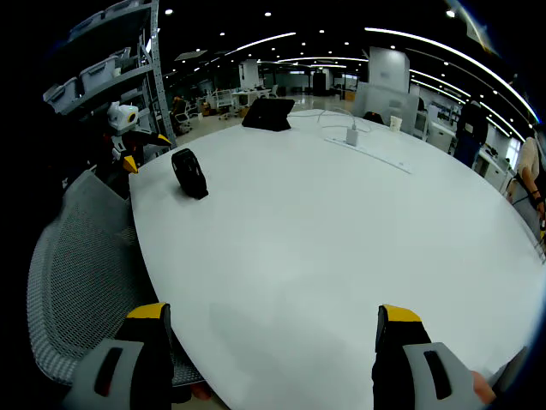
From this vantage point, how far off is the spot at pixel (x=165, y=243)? approx. 24.2 centimeters
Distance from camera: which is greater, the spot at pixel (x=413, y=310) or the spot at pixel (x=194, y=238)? the spot at pixel (x=194, y=238)
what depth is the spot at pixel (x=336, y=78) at approx. 442.0 centimeters
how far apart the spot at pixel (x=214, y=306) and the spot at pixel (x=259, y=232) approx. 11.6 centimeters
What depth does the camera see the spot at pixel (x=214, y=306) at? approx. 16.6 centimeters
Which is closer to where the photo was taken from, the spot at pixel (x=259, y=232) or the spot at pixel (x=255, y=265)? the spot at pixel (x=255, y=265)
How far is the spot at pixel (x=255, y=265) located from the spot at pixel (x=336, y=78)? approx. 617.4 centimeters
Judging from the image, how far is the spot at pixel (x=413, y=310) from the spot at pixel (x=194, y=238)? approx. 30.5 centimeters
